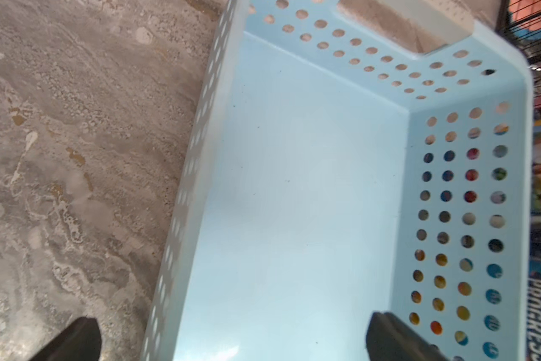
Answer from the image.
**Question:** If the end effector travels 5.8 in straight along where it's pointed, does it stop short of the light blue basket at 310,211?
**Answer:** No.

**Question:** Sideways, where's the light blue basket at 310,211 compared to the fingertips, in inches?
**Answer:** Right by 2.2 in.

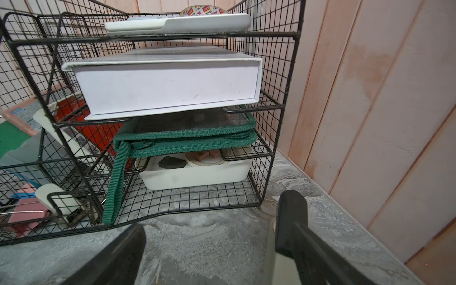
**Question:** If the end effector travels 2 in straight along where it's pointed, does it stop short of the green zip pouch at 206,129?
**Answer:** Yes.

**Question:** Sideways, where's the green zip pouch at 206,129 compared to the fingertips, in inches?
**Answer:** Left by 0.7 in.

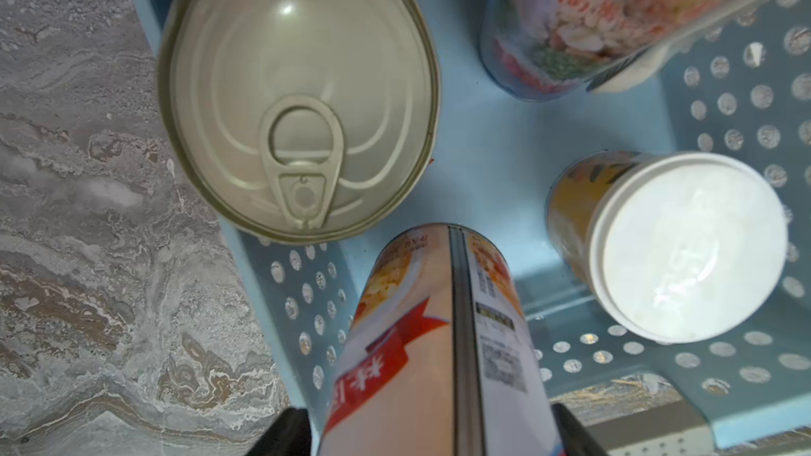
**Question:** If the end effector travels 4 in straight along where it's pointed, does it stop short of the white-lidded can at 669,230?
**Answer:** No.

**Question:** Sideways, where's the white-lidded can at 669,230 compared to the fingertips, in inches?
**Answer:** Right by 3.3 in.

